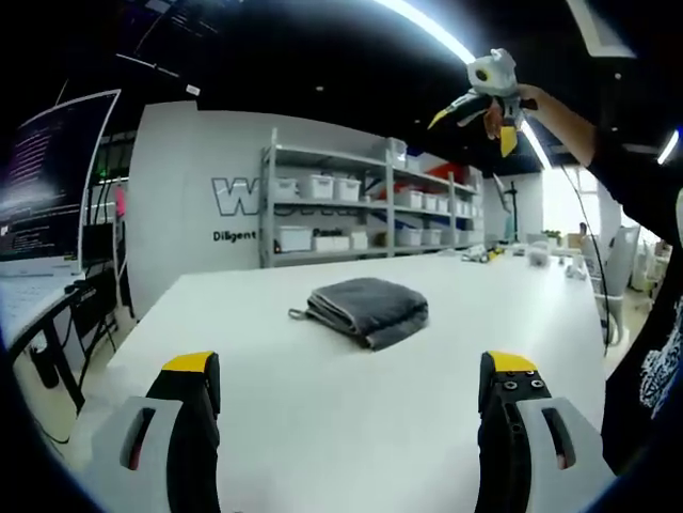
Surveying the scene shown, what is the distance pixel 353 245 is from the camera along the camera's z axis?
2936 millimetres

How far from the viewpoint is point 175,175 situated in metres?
1.93

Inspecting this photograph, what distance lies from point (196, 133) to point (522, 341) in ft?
10.35

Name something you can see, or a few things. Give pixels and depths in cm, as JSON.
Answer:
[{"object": "white table", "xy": [321, 417], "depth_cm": 16.8}]

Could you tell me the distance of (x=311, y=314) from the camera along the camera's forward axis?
427mm

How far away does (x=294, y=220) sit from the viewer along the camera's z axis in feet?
9.31

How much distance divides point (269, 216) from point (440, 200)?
9.136ft

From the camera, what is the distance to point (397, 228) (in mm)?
3798

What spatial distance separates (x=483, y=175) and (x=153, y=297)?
7.52m

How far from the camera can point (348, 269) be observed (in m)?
0.99

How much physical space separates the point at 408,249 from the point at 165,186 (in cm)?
321.8

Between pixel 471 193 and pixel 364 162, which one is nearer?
pixel 364 162

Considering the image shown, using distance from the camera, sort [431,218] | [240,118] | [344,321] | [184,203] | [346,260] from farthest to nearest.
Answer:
[431,218] → [346,260] → [240,118] → [184,203] → [344,321]

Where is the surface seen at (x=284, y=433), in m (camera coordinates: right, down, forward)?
(-0.051, 0.149, 0.143)

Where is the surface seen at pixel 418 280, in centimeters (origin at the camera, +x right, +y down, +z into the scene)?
(25.0, 8.2, 74.1)

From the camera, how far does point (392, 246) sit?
285.6cm

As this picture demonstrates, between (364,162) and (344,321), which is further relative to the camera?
(364,162)

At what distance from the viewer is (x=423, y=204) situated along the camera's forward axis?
329.2 centimetres
